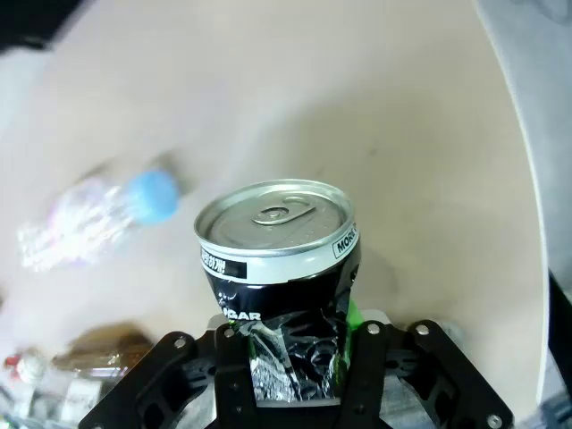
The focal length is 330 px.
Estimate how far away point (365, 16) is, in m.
0.148
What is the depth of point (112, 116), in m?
0.196
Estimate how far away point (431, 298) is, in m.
0.224
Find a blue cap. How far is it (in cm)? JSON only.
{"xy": [152, 192], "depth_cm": 17.8}
